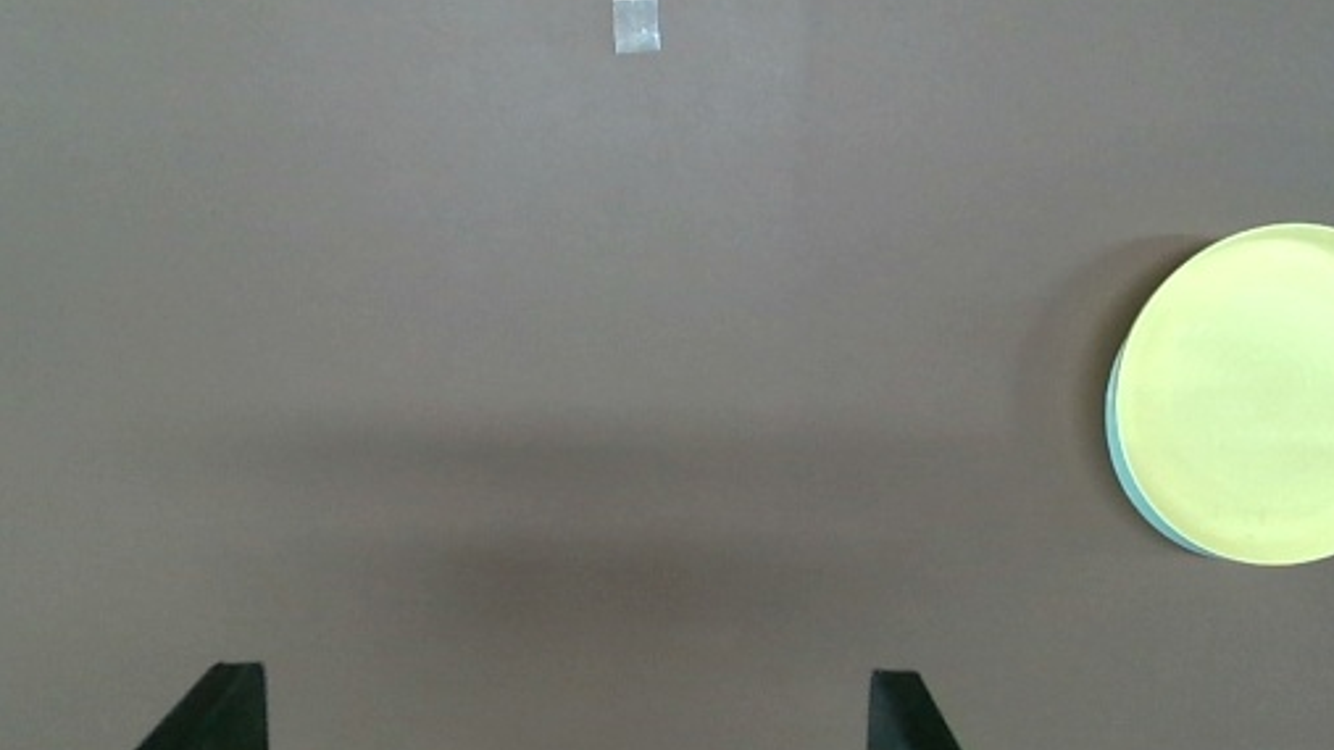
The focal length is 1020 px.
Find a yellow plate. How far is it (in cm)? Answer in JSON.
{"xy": [1285, 406], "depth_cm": 56.5}
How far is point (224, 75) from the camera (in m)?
0.542
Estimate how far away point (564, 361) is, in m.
0.563
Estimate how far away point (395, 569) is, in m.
0.572
